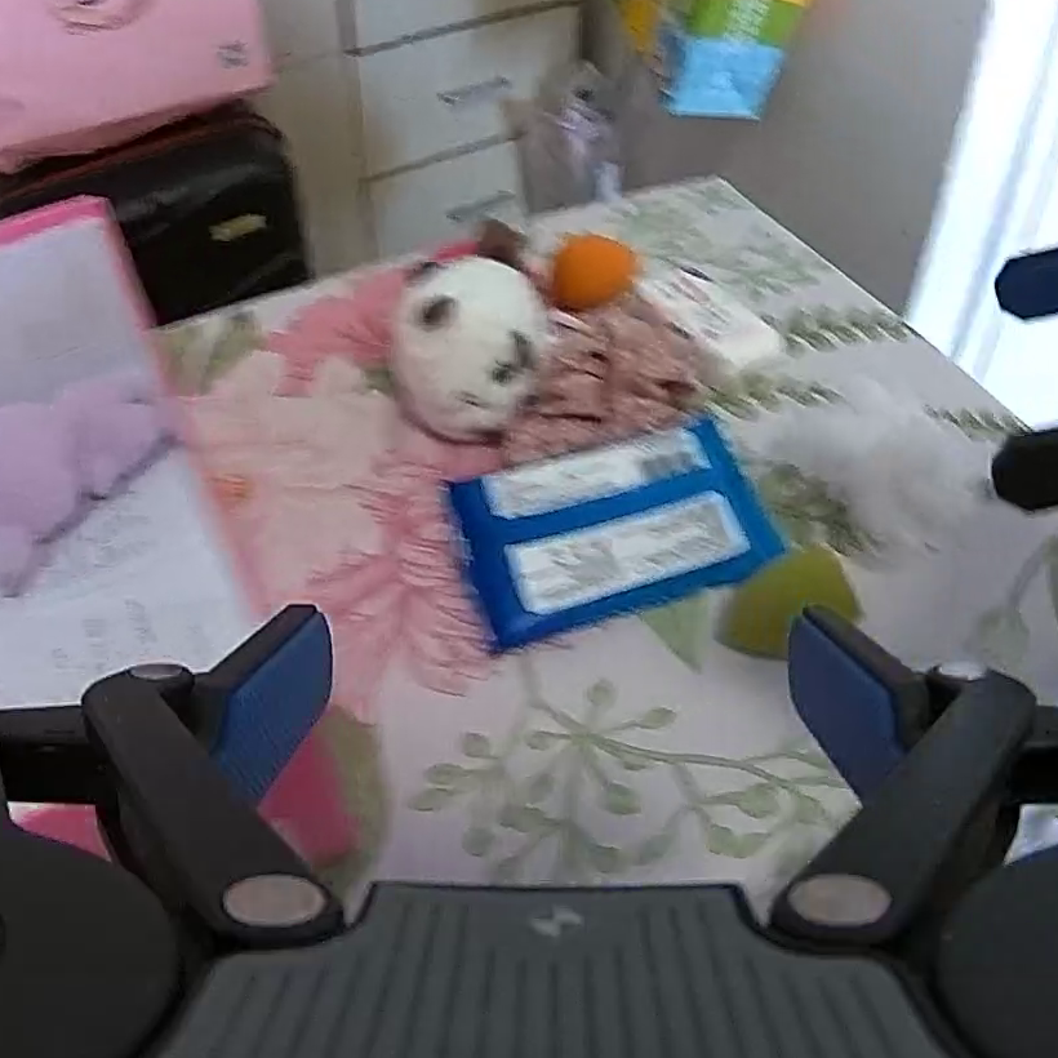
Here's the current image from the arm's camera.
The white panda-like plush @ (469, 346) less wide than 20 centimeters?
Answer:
Yes.
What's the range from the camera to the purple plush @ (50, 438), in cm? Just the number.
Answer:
39.2
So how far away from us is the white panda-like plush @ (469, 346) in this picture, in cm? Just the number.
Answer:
41.0
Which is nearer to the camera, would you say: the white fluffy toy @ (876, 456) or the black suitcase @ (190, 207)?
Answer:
white fluffy toy
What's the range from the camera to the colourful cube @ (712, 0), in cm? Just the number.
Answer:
84.2
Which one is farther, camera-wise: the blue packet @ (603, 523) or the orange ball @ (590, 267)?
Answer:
orange ball
